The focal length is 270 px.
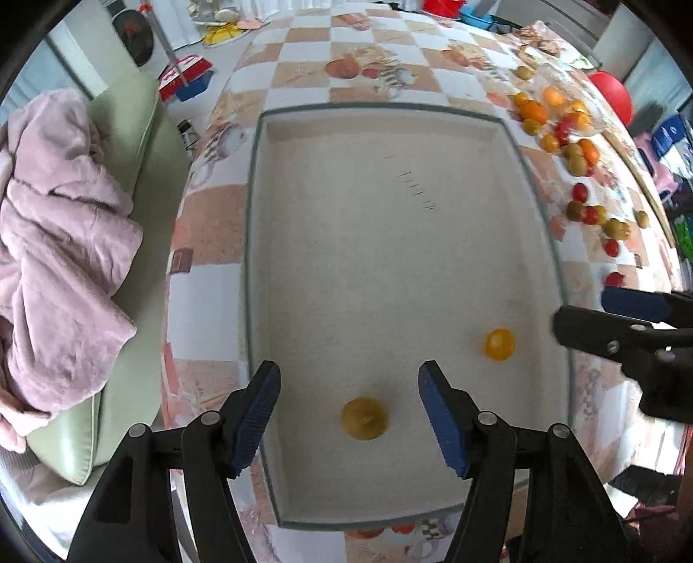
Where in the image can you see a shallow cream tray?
(390,117)

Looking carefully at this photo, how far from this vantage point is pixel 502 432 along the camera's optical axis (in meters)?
0.07

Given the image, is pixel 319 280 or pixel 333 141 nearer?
pixel 319 280

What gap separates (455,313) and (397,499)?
0.458ft

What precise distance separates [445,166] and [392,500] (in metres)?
0.26

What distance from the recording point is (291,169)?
0.19m

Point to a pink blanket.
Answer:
[56,243]

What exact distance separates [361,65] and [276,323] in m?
0.30

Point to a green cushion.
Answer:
(130, 143)

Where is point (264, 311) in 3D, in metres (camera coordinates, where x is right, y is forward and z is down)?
(-0.054, 0.164, 0.010)

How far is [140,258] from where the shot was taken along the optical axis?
443 millimetres

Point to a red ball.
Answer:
(613, 95)

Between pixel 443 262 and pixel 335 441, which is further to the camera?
pixel 443 262

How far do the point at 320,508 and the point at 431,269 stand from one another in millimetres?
186

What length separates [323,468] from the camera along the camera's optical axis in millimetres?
152

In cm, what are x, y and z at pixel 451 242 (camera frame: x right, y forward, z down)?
(7.4, 18.1, -3.8)

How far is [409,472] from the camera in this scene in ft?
0.50

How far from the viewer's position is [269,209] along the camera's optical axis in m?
0.18

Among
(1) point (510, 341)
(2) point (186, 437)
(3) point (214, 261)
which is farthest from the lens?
(3) point (214, 261)

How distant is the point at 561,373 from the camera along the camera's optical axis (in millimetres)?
141

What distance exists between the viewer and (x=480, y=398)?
6.35 inches
